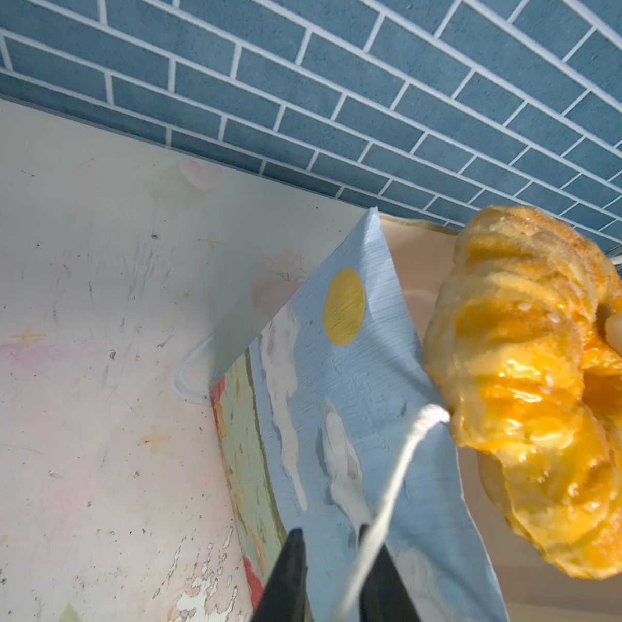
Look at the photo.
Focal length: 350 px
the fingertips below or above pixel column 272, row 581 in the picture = above
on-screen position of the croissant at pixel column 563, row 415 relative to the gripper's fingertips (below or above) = above
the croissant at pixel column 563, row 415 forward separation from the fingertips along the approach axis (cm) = 2
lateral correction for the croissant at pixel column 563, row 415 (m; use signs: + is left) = -0.07
